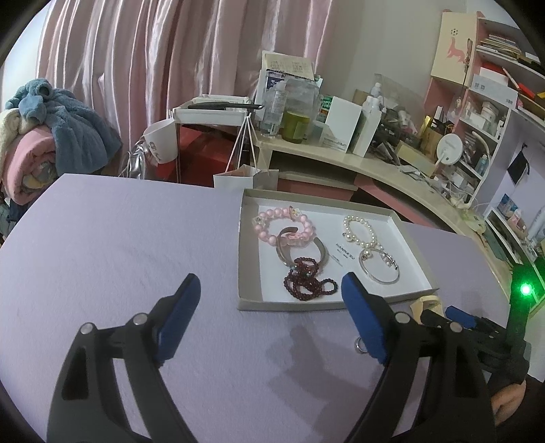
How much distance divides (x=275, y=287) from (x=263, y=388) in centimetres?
11.5

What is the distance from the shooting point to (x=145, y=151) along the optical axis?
2.068 feet

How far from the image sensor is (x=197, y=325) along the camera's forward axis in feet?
0.583

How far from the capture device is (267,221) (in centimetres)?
30.5

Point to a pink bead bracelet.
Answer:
(284,224)

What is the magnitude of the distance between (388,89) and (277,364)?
1.174m

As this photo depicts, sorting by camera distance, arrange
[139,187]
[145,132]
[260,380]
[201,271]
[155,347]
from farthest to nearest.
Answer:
1. [145,132]
2. [139,187]
3. [201,271]
4. [260,380]
5. [155,347]

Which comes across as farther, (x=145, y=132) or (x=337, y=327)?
(x=145, y=132)

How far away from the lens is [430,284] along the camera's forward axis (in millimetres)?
253

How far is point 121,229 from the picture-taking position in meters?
0.241

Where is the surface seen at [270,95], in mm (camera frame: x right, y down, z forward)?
(-2, -387, 556)

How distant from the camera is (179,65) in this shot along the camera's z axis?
637 millimetres

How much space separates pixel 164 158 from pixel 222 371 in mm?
532

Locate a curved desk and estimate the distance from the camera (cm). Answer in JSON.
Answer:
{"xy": [375, 167], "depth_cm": 68.9}

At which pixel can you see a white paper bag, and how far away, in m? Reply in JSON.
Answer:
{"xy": [238, 177], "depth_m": 0.559}

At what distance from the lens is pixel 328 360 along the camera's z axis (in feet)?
0.565

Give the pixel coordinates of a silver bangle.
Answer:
(379, 269)

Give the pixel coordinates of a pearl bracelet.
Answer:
(359, 232)

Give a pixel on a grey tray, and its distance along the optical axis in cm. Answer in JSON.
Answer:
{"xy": [307, 303], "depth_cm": 19.5}

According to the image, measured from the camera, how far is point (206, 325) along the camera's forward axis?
180 mm

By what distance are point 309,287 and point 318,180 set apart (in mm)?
530

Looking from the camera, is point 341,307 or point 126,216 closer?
point 341,307

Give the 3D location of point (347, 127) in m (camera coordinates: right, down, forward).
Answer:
(0.265, -0.335, 0.646)
